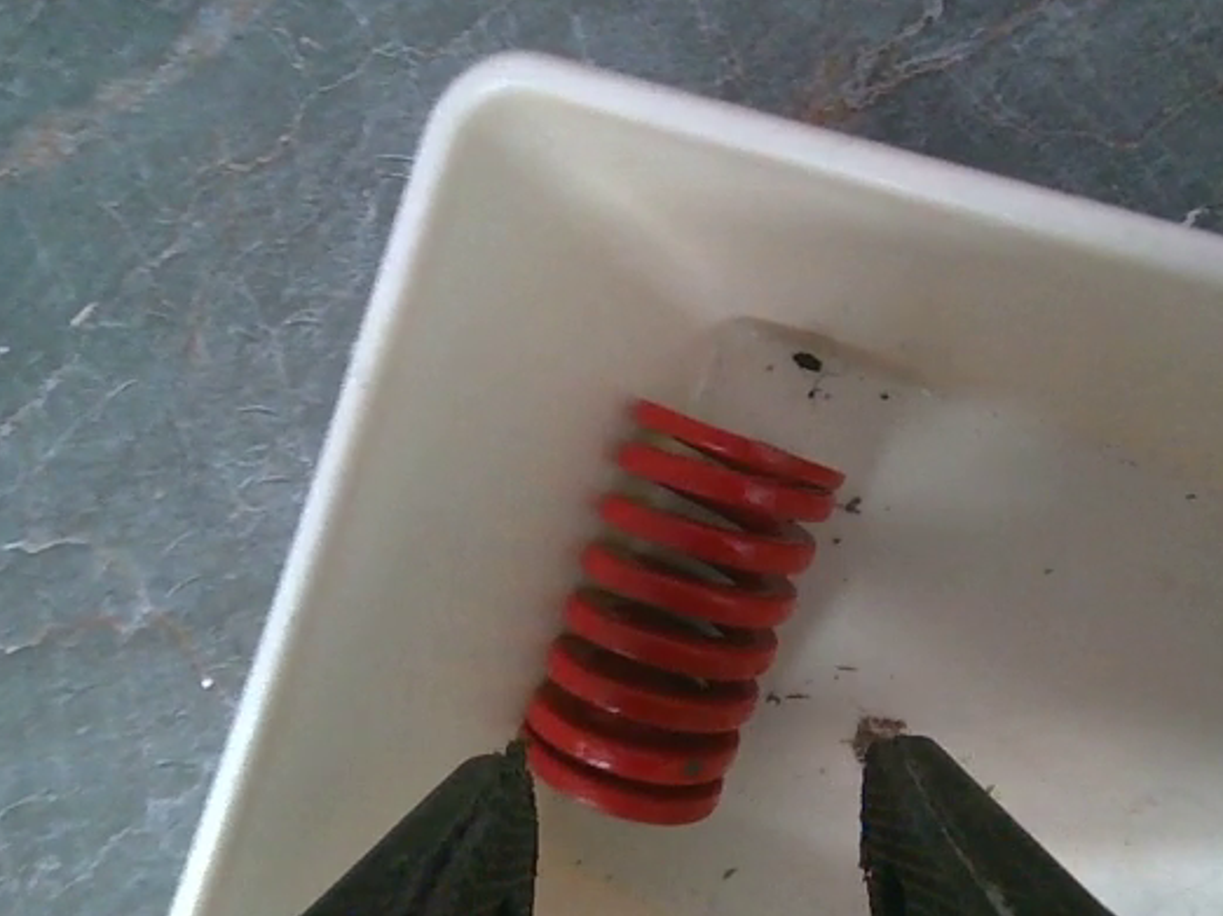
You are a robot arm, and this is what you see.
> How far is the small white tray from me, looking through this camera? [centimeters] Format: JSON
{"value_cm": 12.3}
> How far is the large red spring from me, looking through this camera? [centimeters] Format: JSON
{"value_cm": 11.3}
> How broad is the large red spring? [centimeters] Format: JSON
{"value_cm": 2.7}
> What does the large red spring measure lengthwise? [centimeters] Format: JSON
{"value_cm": 5.0}
